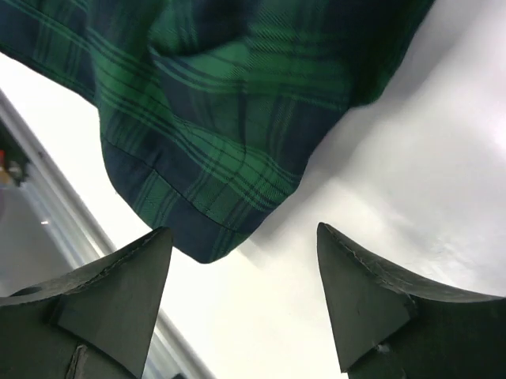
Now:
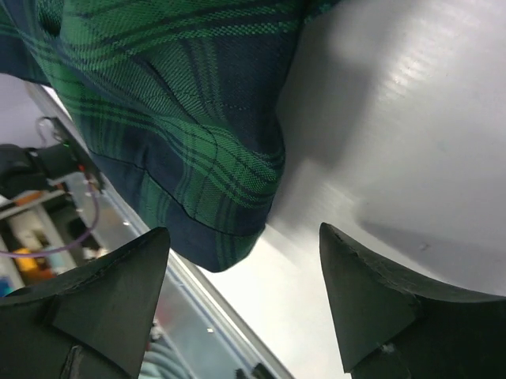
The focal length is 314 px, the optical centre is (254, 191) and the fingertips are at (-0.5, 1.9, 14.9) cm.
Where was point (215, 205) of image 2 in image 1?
[230, 206]
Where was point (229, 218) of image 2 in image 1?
[240, 217]
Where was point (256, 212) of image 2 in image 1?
[262, 216]
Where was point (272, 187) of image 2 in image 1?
[283, 198]
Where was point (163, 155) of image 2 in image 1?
[177, 160]
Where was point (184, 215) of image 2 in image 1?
[193, 211]
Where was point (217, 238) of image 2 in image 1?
[221, 232]
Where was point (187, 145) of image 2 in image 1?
[212, 157]
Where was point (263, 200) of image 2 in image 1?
[273, 207]
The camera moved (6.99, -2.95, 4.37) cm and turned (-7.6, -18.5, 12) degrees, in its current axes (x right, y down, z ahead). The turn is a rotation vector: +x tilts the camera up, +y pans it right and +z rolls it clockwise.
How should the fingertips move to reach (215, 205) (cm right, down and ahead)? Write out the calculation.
Match in image 1: (230, 206)
Lens distortion: small
Without the rotation = (230, 206) rotated by (7.6, 18.5, -12) degrees = (332, 158)
Parallax in x = 332 - 215 = 117 px
Pixels from centre = 332 - 254 = 78 px
Depth = (focal length · move right - pixels from centre · move ahead) / parallax = (314 · 6.99 - 78 · 4.37) / 117 = (2194.86 - 340.86) / 117 = 1854 / 117 = 15.8 cm
Right of the camera = (x - centre x) · depth / focal length = (215 - 254) · 15.8 / 314 = -2.0 cm
Down from the camera = (y - centre y) · depth / focal length = (205 - 191) · 15.8 / 314 = 0.7 cm
Offset = (right, down, depth) - fingertips = (-2.0, 0.7, 15.8) - (-0.5, 1.9, 14.9) = (-1.5, -1.2, 0.9) cm
Between the fingers? no
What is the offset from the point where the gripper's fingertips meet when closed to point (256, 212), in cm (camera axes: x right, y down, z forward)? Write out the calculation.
Match in image 1: (262, 216)
Lens distortion: small
Without the rotation = (262, 216) rotated by (7.6, 18.5, -12) degrees = (368, 161)
Parallax in x = 368 - 256 = 112 px
Pixels from centre = 368 - 254 = 114 px
Depth = (focal length · move right - pixels from centre · move ahead) / parallax = (314 · 6.99 - 114 · 4.37) / 112 = (2194.86 - 498.18) / 112 = 1696.68 / 112 = 15.1 cm
Right of the camera = (x - centre x) · depth / focal length = (256 - 254) · 15.1 / 314 = 0.1 cm
Down from the camera = (y - centre y) · depth / focal length = (212 - 191) · 15.1 / 314 = 1.0 cm
Offset = (right, down, depth) - fingertips = (0.1, 1.0, 15.1) - (-0.5, 1.9, 14.9) = (0.6, -0.9, 0.2) cm
Between the fingers? maybe
